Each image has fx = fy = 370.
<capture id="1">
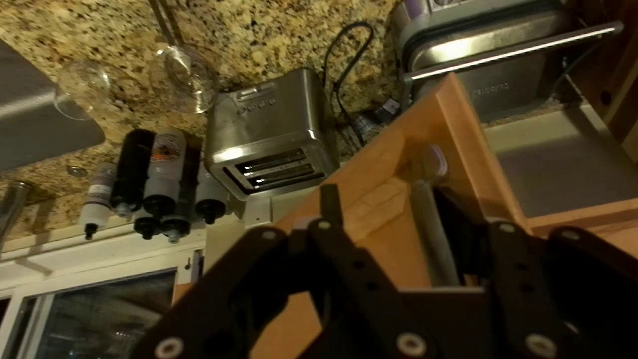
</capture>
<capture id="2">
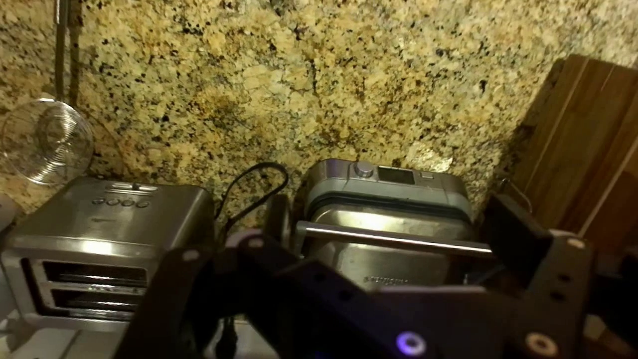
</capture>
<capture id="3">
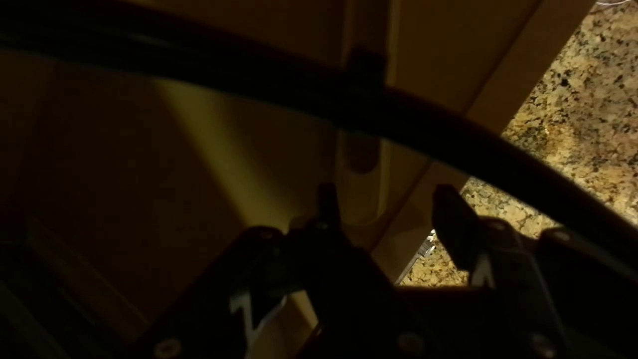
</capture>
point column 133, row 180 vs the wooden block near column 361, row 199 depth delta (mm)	45
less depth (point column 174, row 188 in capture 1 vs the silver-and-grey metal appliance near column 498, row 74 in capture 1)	silver-and-grey metal appliance near column 498, row 74 in capture 1
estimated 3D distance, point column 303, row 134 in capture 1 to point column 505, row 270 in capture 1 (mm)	620
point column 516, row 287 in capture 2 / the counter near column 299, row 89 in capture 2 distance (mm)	497
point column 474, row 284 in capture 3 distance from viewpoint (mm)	120
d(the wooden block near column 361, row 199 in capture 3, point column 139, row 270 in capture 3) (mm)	154
